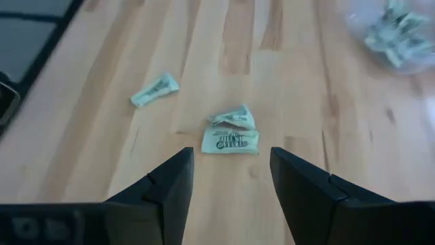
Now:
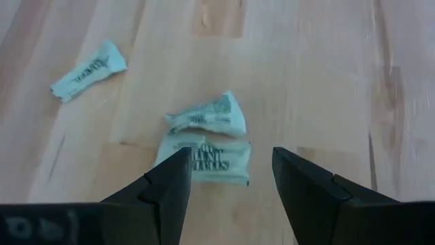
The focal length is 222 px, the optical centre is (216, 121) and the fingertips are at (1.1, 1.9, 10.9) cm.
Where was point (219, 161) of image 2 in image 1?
[241, 141]
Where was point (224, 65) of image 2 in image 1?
[240, 89]
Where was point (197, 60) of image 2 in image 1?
[224, 86]
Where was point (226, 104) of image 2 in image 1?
[244, 110]
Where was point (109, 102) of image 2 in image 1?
[169, 108]
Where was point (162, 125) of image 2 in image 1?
[204, 122]
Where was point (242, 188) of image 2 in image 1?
[255, 156]
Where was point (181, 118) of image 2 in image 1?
[219, 117]
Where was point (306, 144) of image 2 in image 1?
[289, 134]
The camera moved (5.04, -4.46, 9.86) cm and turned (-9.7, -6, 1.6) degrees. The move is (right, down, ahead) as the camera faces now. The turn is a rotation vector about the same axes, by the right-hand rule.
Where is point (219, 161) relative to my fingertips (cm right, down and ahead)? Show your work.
Match in image 1: (241, 141)
Lens distortion: small
Without the rotation = (241, 141) rotated by (9.7, 6, -1.6) degrees = (265, 102)
Shift in y = 102 − 161 = -59 px
Pixels from centre = 102 − 121 = -19 px
Depth = (focal length × move down − pixels from centre × move ahead) ÷ shift = (222 × (-4.46) − (-19) × 9.86) ÷ (-59) = (-990.12 − (-187.34)) ÷ (-59) = -802.78 ÷ (-59) = 13.6 cm
Right of the camera = (x − centre x) × depth ÷ focal length = (219 − 216) × 13.6 ÷ 222 = 0.2 cm
Down from the camera = (y − centre y) × depth ÷ focal length = (161 − 121) × 13.6 ÷ 222 = 2.5 cm
Offset = (right, down, depth) − fingertips = (0.2, 2.5, 13.6) − (1.1, 1.9, 10.9) = (-0.9, 0.6, 2.7) cm
Would closing now pinch that exact spot? no
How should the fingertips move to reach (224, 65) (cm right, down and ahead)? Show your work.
Match in image 1: (240, 89)
Lens distortion: small
Without the rotation = (240, 89) rotated by (9.7, 6, -1.6) degrees = (264, 47)
Shift in x = 264 − 224 = 40 px
Pixels from centre = 264 − 216 = 48 px
Depth = (focal length × move right − pixels from centre × move ahead) ÷ shift = (222 × 5.04 − 48 × 9.86) ÷ 40 = (1118.88 − 473.28) ÷ 40 = 645.6 ÷ 40 = 16.1 cm
Right of the camera = (x − centre x) × depth ÷ focal length = (224 − 216) × 16.1 ÷ 222 = 0.6 cm
Down from the camera = (y − centre y) × depth ÷ focal length = (65 − 121) × 16.1 ÷ 222 = -4.1 cm
Offset = (right, down, depth) − fingertips = (0.6, -4.1, 16.1) − (1.1, 1.9, 10.9) = (-0.5, -6.0, 5.2) cm
Would closing now pinch that exact spot? no
